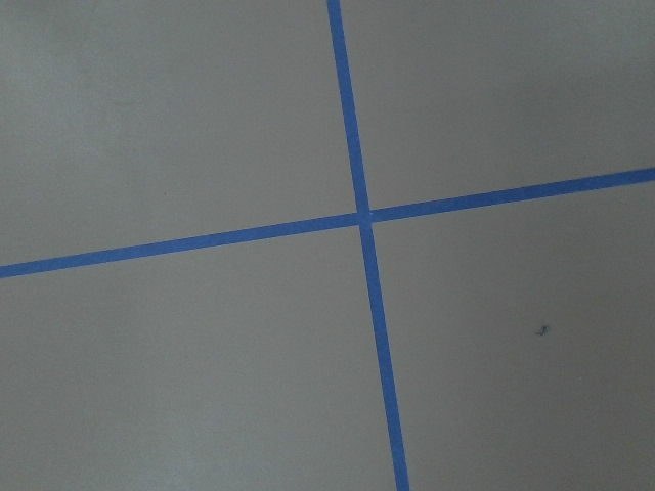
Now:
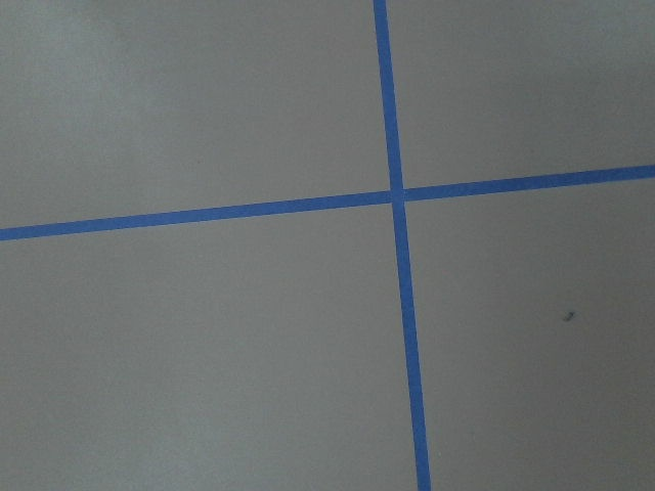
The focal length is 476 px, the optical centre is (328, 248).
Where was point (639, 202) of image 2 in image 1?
[607, 211]
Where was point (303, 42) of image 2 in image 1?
[263, 69]
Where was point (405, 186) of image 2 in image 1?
[371, 208]
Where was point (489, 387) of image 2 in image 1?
[466, 404]
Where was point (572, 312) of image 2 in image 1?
[545, 326]
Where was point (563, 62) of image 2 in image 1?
[523, 74]
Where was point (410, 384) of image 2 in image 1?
[387, 404]
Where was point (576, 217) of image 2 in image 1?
[544, 229]
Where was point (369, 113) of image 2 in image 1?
[332, 136]
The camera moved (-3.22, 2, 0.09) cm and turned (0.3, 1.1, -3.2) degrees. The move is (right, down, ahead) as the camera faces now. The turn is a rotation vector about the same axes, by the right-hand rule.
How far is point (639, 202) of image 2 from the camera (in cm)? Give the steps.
Match in image 1: (607, 211)
Lens distortion: small
Corrected for the turn = (607, 211) rotated by (-0.3, -1.1, 3.2) degrees = (596, 229)
Disparity in x = 596 - 639 = -43 px
Pixels from centre = 596 - 328 = 268 px
Depth = (focal length * move right - pixels from centre * move ahead) / disparity = (476 * (-3.22) - 268 * 0.09) / (-43) = (-1532.72 - 24.12) / (-43) = -1556.84 / (-43) = 36.2 cm
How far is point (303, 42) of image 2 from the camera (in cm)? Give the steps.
Match in image 1: (263, 69)
Lens distortion: small
Corrected for the turn = (263, 69) rotated by (-0.3, -1.1, 3.2) degrees = (264, 68)
Disparity in x = 264 - 303 = -39 px
Pixels from centre = 264 - 328 = -64 px
Depth = (focal length * move right - pixels from centre * move ahead) / disparity = (476 * (-3.22) - (-64) * 0.09) / (-39) = (-1532.72 - (-5.76)) / (-39) = -1526.96 / (-39) = 39.2 cm
